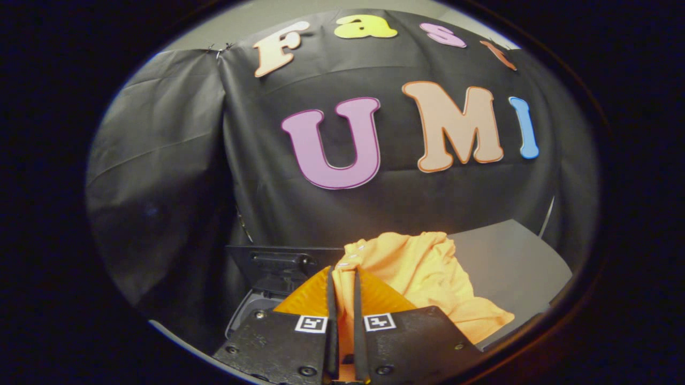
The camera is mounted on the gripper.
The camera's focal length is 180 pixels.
- What distance separates point (441, 143) from the camera (centimetres)? Leave out the unit.
= 40.4
- What distance separates point (202, 249) from the camera (centimetres)? Leave out the unit.
= 38.1
- What distance separates the washing machine at (273, 267) from the camera (centimetres)? Leave out the unit.
= 38.7
- What distance separates point (228, 214) from the camera (centimetres)? Leave out the unit.
= 51.4
- What distance separates point (219, 229) from the camera (centimetres)? Leave out the unit.
= 46.6
- What distance separates point (411, 210) from the camera (centimetres)? Leave out the unit.
= 51.8
- In this image, is point (249, 132) over 70 centimetres away from the camera? True or false?
= false
- What is the direct line distance between the washing machine at (273, 267) and point (202, 249) (centimetres)? Leave out the unit.
= 26.1
